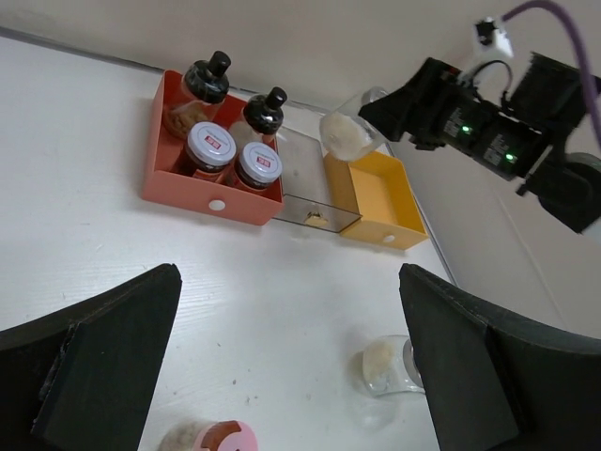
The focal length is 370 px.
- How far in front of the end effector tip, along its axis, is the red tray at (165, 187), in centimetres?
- around 25.1 centimetres
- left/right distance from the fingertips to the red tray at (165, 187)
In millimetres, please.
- 166 millimetres to the left
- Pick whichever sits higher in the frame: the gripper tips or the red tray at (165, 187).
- the red tray at (165, 187)
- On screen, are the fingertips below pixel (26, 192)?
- yes
